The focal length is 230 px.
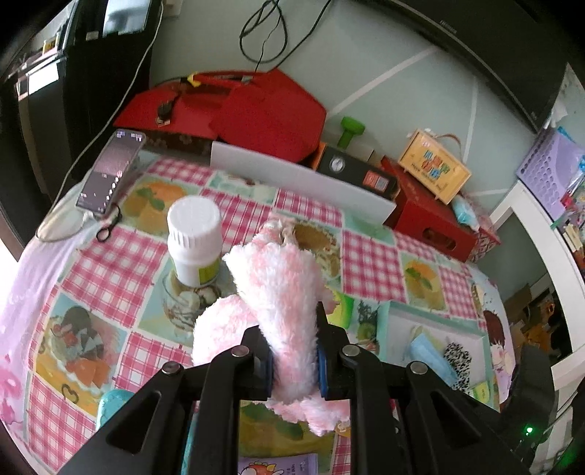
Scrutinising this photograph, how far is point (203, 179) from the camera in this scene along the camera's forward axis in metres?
0.35

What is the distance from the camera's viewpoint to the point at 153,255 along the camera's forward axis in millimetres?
250

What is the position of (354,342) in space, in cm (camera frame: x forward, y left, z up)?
(26.3, -8.0, -11.6)

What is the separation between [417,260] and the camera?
40.4 centimetres

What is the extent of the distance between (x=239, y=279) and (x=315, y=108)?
54.5 centimetres

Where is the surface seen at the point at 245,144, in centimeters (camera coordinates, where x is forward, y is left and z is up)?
(39.7, 9.0, 20.9)

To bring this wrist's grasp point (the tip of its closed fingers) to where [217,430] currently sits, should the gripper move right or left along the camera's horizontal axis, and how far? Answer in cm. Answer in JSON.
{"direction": "left", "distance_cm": 1.9}

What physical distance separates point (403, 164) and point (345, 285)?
47.9 cm

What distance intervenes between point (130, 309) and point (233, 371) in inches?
8.37

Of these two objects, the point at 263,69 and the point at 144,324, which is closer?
the point at 144,324

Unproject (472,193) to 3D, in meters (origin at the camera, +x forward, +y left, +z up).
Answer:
(0.663, -0.725, 0.233)

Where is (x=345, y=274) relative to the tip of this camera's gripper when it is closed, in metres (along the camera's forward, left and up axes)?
(0.197, -0.080, 0.001)

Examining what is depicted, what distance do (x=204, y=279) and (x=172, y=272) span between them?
55 millimetres

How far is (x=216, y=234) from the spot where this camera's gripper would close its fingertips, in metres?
0.10

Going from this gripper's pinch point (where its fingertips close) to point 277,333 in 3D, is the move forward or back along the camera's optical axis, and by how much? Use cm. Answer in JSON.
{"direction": "back", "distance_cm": 3.8}

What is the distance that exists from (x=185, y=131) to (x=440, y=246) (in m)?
0.70

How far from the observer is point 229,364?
0.231 feet

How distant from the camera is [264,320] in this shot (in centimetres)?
9.6

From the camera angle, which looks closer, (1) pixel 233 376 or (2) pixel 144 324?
(1) pixel 233 376

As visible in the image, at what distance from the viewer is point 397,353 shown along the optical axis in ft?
0.87

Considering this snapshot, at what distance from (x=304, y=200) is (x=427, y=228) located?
0.35 m

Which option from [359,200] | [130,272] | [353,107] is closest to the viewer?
[130,272]

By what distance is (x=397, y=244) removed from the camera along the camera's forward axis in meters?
0.41

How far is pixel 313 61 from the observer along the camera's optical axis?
1.520 ft

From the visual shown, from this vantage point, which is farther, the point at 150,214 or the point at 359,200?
the point at 359,200

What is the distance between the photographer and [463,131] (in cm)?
50.7

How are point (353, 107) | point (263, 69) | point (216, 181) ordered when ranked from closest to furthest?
1. point (216, 181)
2. point (263, 69)
3. point (353, 107)
